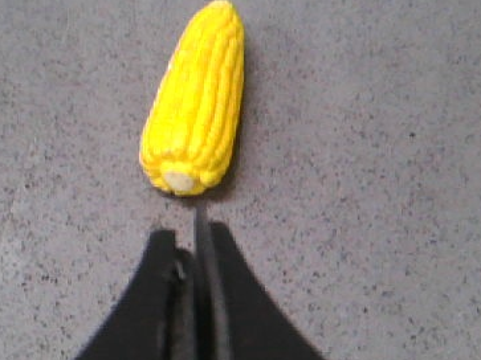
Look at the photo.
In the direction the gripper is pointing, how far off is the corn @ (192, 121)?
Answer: approx. 23.1 centimeters
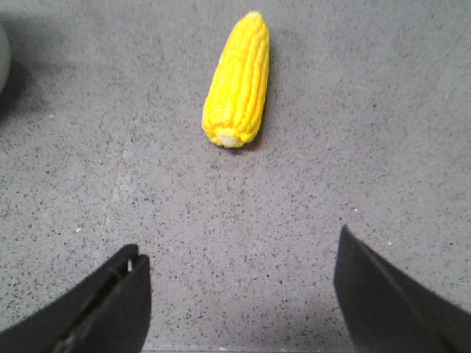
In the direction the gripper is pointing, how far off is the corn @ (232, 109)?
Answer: approx. 19.7 centimeters
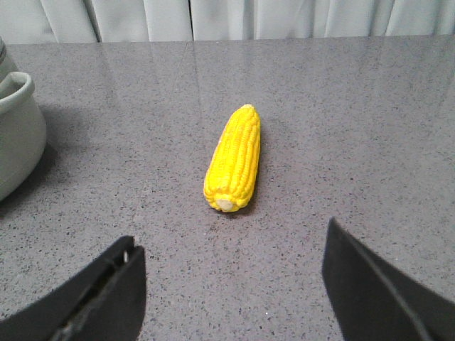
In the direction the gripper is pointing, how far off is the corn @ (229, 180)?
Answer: approx. 21.5 centimeters
